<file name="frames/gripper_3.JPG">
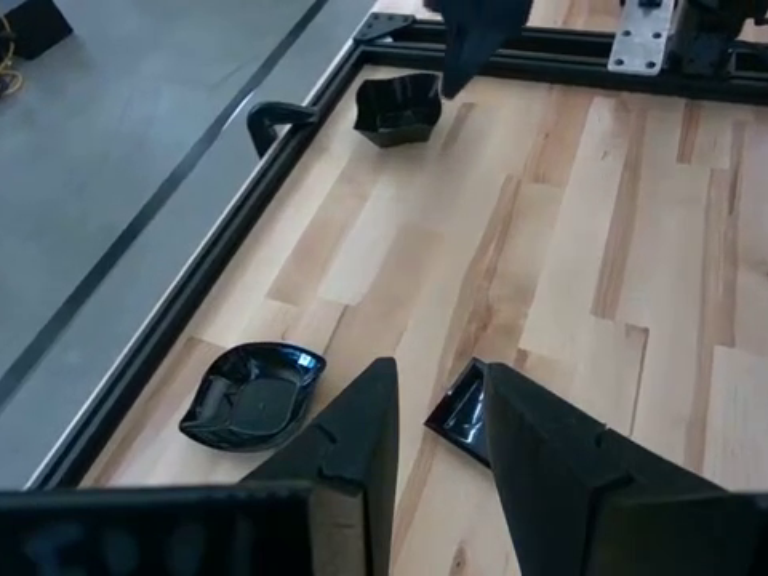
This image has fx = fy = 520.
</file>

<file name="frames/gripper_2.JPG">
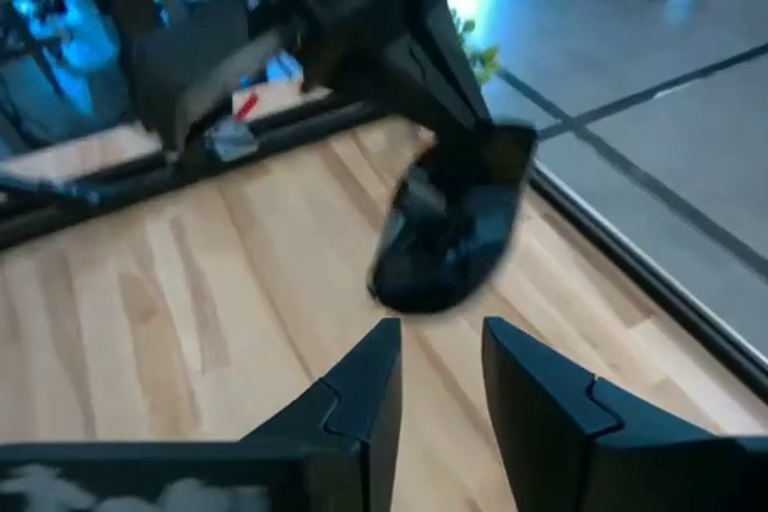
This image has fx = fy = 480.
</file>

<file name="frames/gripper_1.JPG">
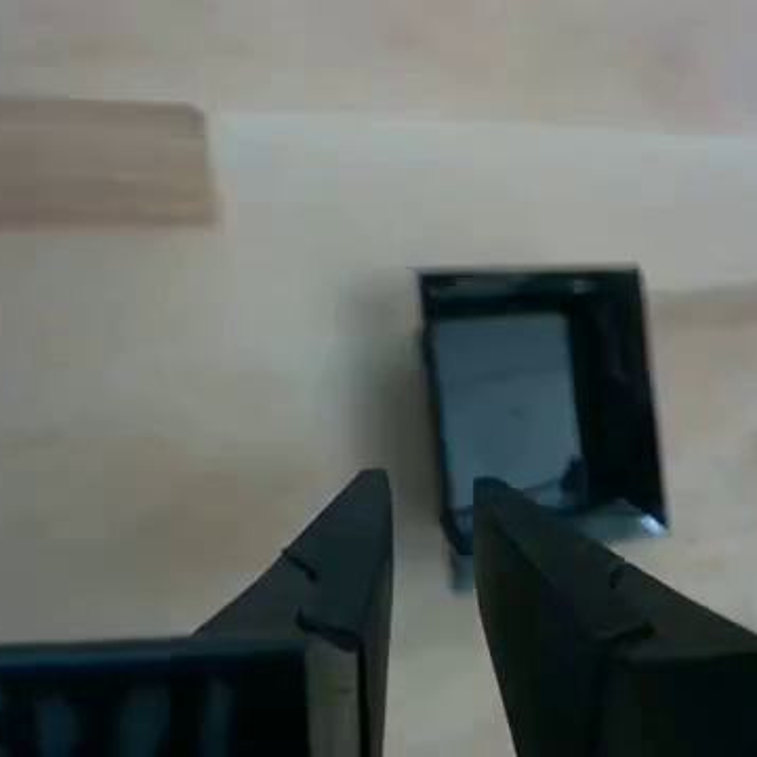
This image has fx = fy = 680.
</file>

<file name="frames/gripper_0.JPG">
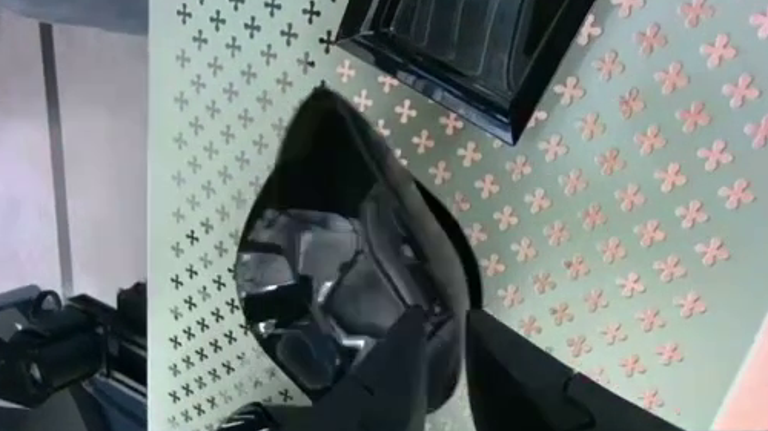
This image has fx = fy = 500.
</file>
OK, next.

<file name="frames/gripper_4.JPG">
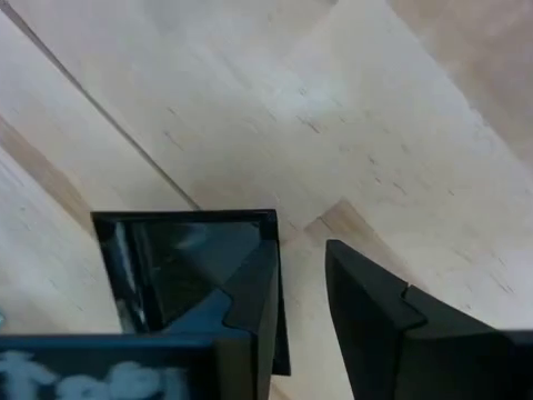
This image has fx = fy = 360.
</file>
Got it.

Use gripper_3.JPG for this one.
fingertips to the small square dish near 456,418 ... right by 2.9cm / down by 14.7cm / forward by 20.9cm
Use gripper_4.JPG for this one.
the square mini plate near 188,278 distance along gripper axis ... 2.3cm
